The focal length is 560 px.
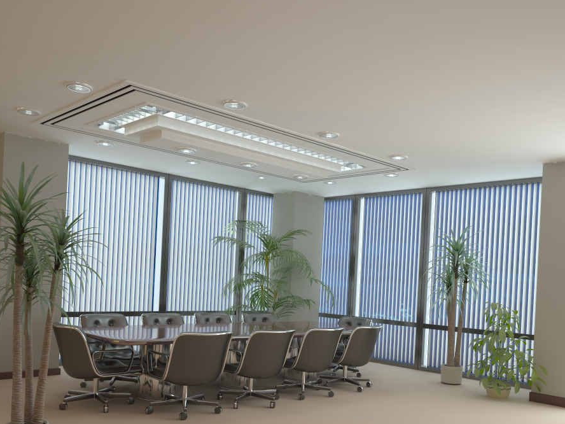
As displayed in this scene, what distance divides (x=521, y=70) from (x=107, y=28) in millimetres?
2983

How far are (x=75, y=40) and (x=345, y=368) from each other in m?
5.08

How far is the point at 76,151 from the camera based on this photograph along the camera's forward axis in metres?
8.05

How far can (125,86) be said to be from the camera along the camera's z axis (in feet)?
16.9

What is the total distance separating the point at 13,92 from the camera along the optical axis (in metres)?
5.53

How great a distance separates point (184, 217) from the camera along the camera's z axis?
9.68 meters

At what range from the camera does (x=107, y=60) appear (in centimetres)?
457

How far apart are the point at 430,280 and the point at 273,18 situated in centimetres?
659

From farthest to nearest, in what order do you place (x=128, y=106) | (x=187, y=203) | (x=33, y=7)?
1. (x=187, y=203)
2. (x=128, y=106)
3. (x=33, y=7)

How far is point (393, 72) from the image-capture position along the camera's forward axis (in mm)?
4484

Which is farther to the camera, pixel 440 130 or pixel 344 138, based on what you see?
pixel 344 138

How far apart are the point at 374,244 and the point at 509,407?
4331 mm

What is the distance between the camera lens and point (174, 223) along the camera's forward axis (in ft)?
31.3

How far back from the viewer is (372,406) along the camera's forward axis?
6.18 m

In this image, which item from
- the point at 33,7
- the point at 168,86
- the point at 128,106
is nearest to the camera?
the point at 33,7

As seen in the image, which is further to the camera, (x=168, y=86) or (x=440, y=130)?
(x=440, y=130)

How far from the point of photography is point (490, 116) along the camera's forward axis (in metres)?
5.44

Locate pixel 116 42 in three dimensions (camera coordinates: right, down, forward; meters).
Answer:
(-1.19, -1.20, 4.23)

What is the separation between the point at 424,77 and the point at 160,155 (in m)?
4.42

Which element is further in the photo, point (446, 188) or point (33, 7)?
point (446, 188)

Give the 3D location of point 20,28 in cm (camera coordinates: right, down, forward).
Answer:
(-180, -125, 408)

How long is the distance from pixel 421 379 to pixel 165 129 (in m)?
5.12

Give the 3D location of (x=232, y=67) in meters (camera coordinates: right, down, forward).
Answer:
(-0.39, -1.12, 4.58)
